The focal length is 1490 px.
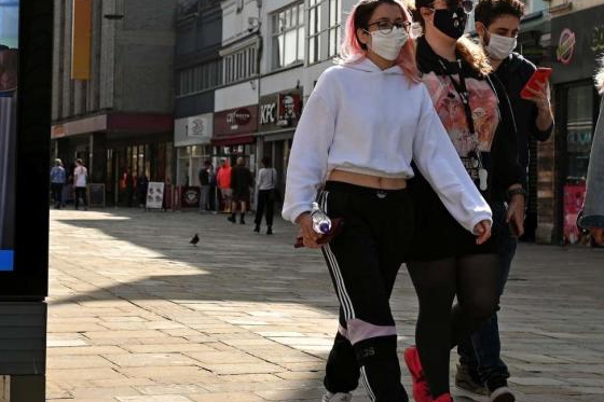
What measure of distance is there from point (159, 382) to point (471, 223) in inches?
94.5

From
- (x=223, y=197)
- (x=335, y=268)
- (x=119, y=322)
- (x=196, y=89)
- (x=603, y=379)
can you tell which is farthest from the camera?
(x=196, y=89)

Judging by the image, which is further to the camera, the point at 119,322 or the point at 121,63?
the point at 121,63

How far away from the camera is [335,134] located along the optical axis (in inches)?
221

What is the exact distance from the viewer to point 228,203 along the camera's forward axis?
45.4 meters

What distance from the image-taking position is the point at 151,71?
219ft

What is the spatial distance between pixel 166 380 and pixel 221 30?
51.1m

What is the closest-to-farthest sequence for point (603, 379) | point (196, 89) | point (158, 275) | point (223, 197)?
point (603, 379)
point (158, 275)
point (223, 197)
point (196, 89)

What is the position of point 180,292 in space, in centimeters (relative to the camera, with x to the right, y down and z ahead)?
(-110, 83, 1356)

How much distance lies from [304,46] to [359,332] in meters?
40.0

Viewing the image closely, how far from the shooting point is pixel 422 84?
5801mm

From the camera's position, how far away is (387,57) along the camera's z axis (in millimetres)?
5639

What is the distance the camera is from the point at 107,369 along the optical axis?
796 cm

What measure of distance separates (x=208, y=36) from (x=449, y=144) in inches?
2167

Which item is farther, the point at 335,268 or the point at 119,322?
the point at 119,322

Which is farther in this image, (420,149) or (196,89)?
(196,89)

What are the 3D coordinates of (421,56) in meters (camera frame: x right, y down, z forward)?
(0.50, -0.61, 6.29)

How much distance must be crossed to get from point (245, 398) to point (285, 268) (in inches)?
430

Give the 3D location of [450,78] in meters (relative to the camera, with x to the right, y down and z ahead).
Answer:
(0.63, -0.52, 6.29)

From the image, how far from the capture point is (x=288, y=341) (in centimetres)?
944

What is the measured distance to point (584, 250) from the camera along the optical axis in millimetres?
24603

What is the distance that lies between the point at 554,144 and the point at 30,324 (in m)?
21.9

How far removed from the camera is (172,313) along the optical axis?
11.4 meters
